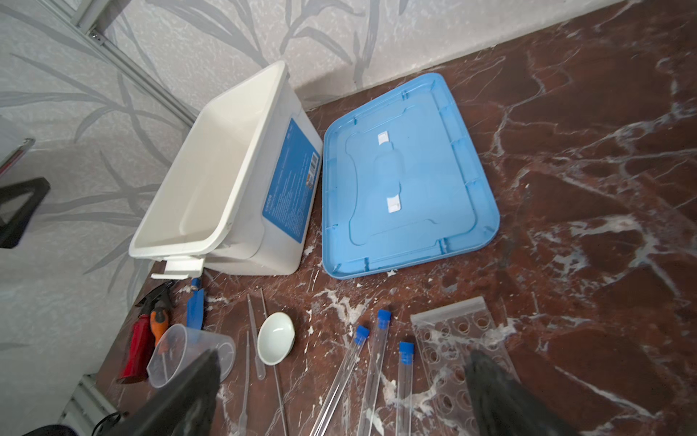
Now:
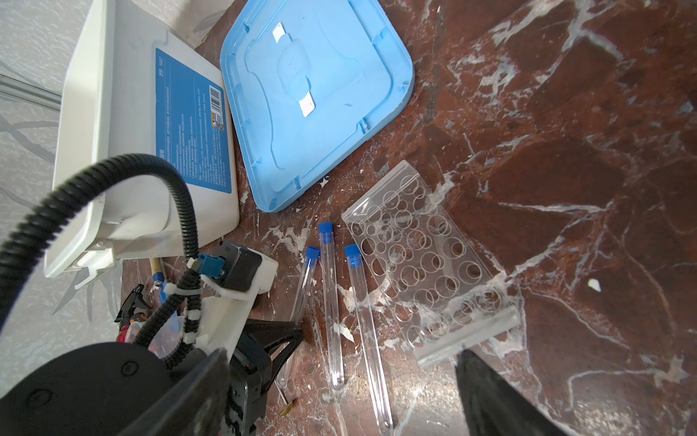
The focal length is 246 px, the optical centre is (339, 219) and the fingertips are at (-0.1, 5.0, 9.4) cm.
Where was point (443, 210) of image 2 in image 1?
[502, 349]
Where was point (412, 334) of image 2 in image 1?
out of view
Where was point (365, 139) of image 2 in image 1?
[442, 257]
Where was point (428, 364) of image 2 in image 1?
out of view
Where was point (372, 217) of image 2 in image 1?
[432, 325]
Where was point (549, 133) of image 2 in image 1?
[609, 327]
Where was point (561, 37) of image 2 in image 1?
[629, 256]
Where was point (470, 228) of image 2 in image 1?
[525, 377]
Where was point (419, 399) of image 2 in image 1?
out of view
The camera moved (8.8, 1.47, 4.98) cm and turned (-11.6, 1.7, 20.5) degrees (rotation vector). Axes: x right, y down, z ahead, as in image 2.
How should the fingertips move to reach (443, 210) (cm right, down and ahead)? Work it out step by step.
In image 1: (502, 349)
Lens distortion: small
Corrected for the turn = (502, 349) rotated by (11.6, -1.7, -20.5) degrees = (507, 233)
Shift in x = 507 - 443 = 64 px
Pixels from centre = 507 - 339 = 168 px
Depth = (focal length * move right - pixels from centre * move ahead) / shift = (246 * 8.8 - 168 * 4.98) / 64 = (2164.8 - 836.64) / 64 = 1328.16 / 64 = 20.8 cm
Right of the camera = (x - centre x) * depth / focal length = (443 - 339) * 20.8 / 246 = 8.8 cm
Down from the camera = (y - centre y) * depth / focal length = (210 - 219) * 20.8 / 246 = -0.8 cm
From the fingertips = (right, down, depth) - fingertips = (8.8, -0.8, 20.8) - (-0.1, 5.0, 9.4) = (8.9, -5.8, 11.4) cm
Between the fingers? no
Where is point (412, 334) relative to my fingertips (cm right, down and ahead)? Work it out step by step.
In image 1: out of view, so can't triangulate
Estimated depth ≈ 22.0 cm
Right of the camera ≈ 6.6 cm
Down from the camera ≈ 9.7 cm
From the fingertips = (right, down, depth) - fingertips = (6.6, 9.7, 22.0) - (-0.1, 5.0, 9.4) = (6.7, 4.7, 12.6) cm
Between the fingers? no
